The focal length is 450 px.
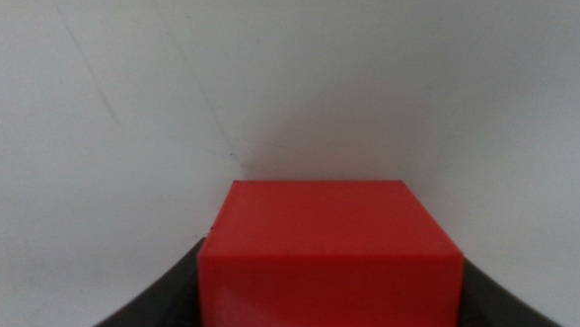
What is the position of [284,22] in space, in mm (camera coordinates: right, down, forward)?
(-2, -40, 126)

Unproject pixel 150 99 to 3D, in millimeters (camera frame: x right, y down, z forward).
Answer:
(-40, -19, 130)

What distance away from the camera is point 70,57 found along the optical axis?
0.126 metres

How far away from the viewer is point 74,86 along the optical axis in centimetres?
12.8

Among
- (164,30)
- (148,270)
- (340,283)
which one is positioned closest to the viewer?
(340,283)

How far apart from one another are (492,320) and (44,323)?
0.462 feet

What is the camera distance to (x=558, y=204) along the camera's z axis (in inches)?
5.72

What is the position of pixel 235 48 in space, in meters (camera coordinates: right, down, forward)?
(-0.016, -0.033, 0.127)

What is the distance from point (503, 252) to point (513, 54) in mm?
65

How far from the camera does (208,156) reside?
136mm

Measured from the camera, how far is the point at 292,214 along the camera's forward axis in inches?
4.22

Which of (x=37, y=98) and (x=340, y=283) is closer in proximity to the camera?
(x=340, y=283)

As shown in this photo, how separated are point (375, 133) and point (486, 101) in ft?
0.114

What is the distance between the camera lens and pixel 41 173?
5.33 inches

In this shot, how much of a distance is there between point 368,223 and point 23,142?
103 mm

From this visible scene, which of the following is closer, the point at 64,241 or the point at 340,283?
the point at 340,283

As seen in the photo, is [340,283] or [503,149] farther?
[503,149]

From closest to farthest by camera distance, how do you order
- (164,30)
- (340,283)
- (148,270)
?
(340,283) < (164,30) < (148,270)

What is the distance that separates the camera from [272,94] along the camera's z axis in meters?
0.131

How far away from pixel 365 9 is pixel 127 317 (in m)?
0.098

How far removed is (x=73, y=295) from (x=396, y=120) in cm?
11.9

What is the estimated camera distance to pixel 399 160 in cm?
13.9

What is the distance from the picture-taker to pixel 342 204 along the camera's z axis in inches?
4.57
